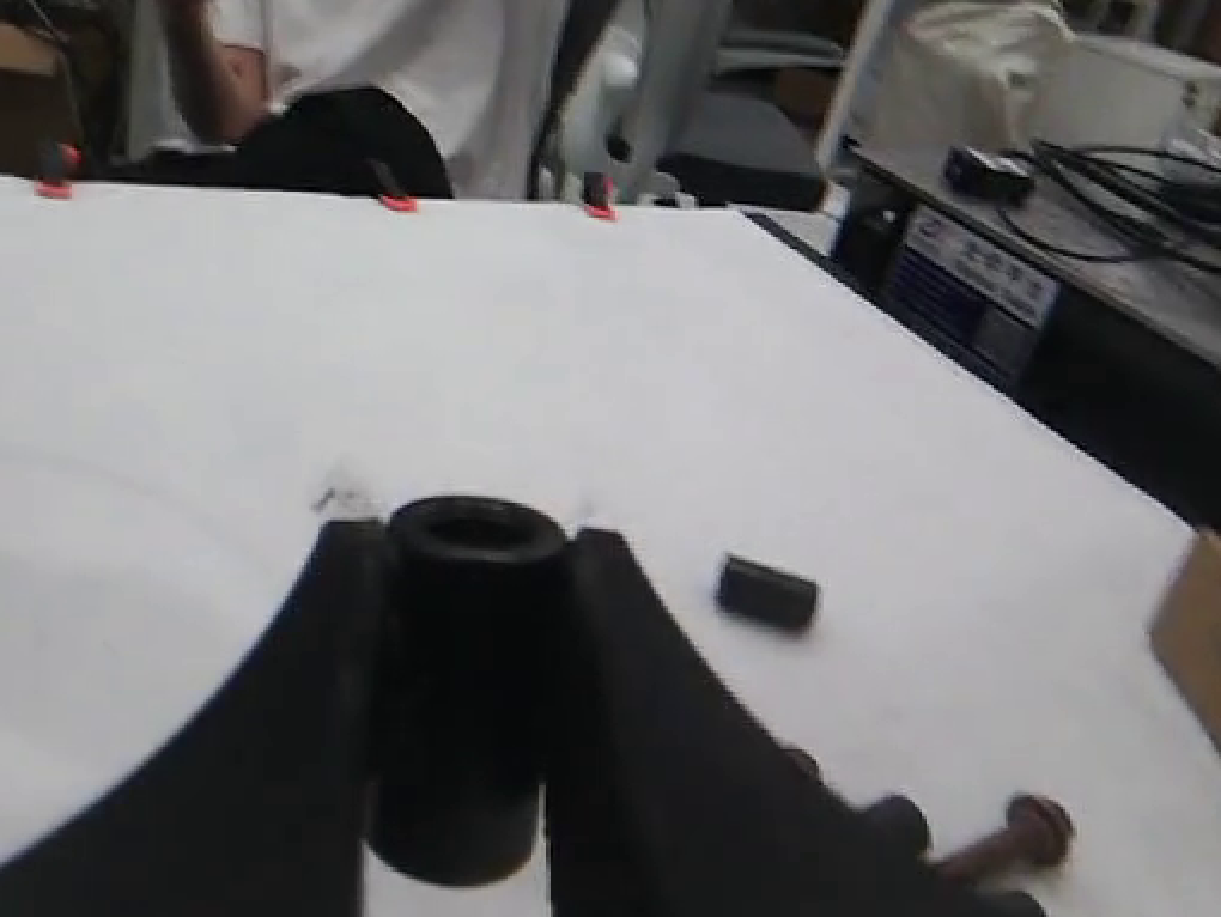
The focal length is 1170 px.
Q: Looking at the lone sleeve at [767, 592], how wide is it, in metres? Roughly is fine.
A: It's about 0.02 metres across.
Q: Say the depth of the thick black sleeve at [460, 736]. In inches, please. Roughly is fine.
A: Approximately 4 inches.
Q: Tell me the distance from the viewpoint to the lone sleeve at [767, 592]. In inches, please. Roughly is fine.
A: About 16 inches from the camera.
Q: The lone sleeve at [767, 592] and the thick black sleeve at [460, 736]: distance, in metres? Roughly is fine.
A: Roughly 0.34 metres.
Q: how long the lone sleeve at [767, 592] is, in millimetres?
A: My estimate is 37 millimetres.
